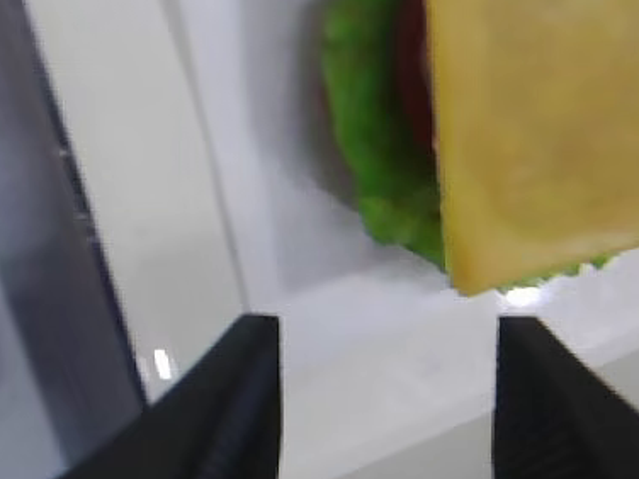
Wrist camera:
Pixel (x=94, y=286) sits twenty-one centimetres from the camera.
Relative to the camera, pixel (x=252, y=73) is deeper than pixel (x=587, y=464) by twelve centimetres.
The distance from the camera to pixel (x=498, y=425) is twelve centimetres.
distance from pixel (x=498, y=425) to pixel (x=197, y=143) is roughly eleven centimetres
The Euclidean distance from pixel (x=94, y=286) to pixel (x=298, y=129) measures six centimetres.
